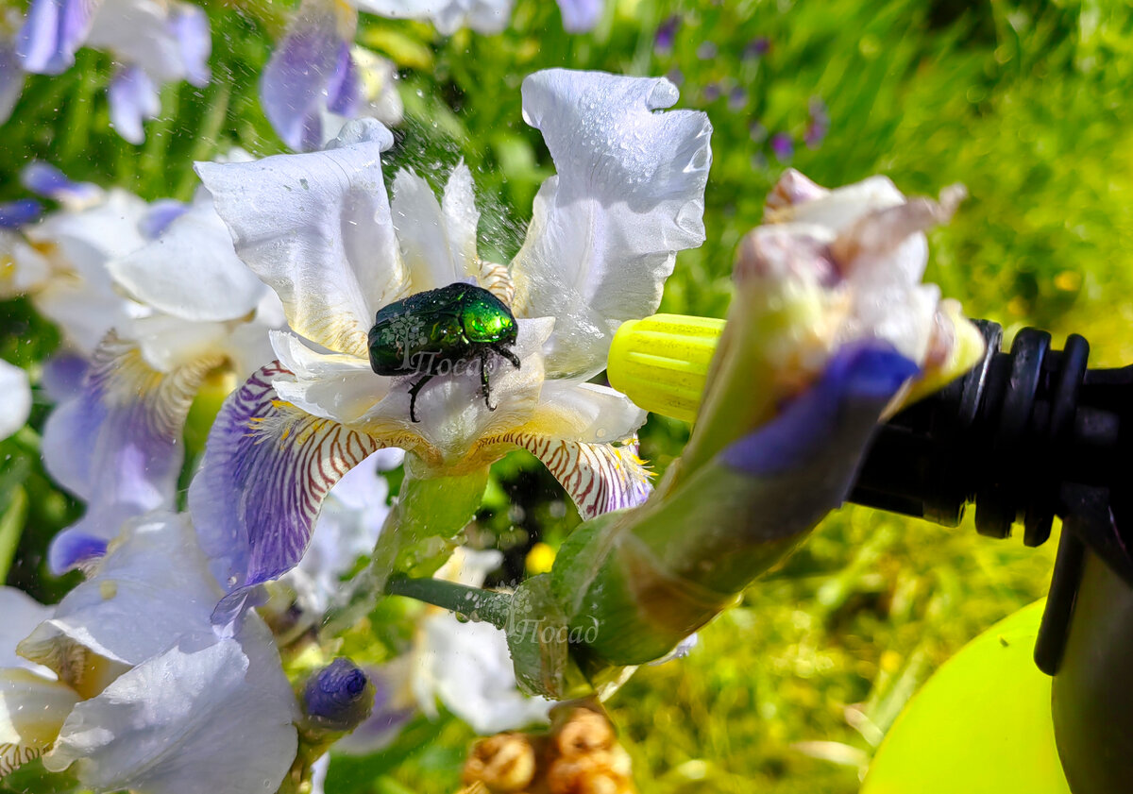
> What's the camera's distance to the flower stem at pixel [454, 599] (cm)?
approx. 15cm
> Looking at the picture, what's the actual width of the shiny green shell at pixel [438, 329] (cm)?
approx. 1cm
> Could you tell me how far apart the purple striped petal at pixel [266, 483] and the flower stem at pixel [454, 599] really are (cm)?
approx. 3cm
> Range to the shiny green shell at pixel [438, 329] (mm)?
approx. 146mm
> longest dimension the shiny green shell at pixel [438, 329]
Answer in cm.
approx. 2cm
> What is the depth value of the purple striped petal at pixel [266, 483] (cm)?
approx. 15cm
